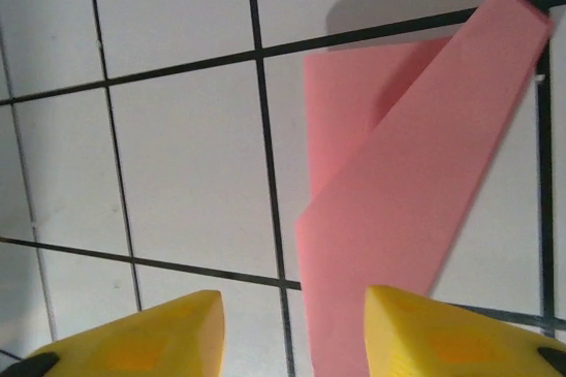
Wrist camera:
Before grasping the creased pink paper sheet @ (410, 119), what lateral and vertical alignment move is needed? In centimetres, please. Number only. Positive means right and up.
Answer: [4.2, 2.2]
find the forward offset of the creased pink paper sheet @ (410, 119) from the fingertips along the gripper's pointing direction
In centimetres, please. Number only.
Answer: 6.5
